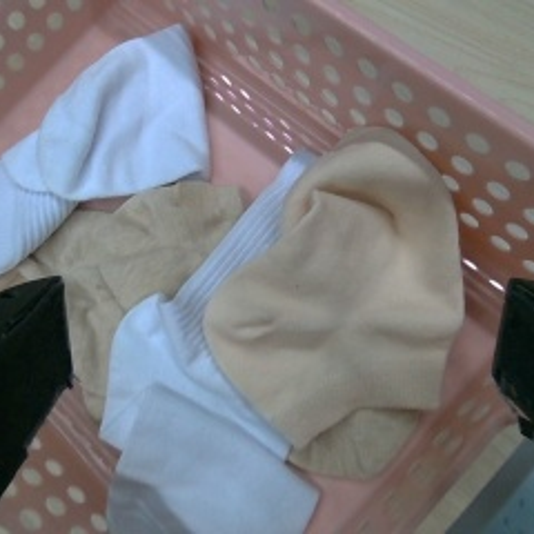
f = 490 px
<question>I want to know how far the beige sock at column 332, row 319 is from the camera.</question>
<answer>about 18.9cm</answer>
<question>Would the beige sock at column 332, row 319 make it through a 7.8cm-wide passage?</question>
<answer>no</answer>
